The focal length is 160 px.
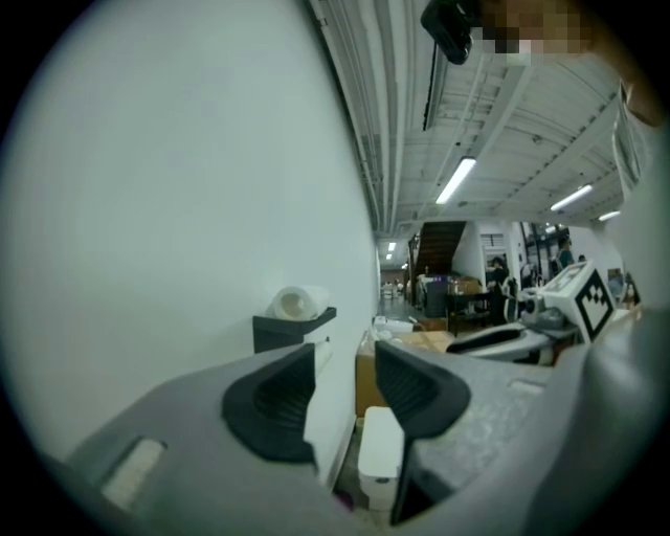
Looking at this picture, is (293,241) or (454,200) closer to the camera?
(293,241)

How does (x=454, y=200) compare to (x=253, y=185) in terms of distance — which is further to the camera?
(x=454, y=200)

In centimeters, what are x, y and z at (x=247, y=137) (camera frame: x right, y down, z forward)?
(-15.4, -22.2, 20.4)

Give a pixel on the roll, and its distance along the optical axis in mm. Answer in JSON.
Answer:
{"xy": [298, 303], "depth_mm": 225}

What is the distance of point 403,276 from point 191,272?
20.142 feet

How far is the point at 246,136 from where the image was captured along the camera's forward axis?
202mm

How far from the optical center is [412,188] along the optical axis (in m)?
2.51

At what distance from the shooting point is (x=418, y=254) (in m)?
4.20

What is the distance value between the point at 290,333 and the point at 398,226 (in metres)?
4.08

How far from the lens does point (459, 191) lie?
2.21 meters

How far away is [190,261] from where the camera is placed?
13.8 cm

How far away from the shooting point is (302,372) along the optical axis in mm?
78

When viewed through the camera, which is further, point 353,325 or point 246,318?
point 353,325

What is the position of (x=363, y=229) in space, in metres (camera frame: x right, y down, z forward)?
(0.323, -0.453, 1.895)

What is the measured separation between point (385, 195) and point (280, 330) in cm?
246.3

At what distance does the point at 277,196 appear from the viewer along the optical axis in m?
0.30

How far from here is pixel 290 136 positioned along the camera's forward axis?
336mm

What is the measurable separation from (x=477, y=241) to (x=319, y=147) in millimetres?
4208
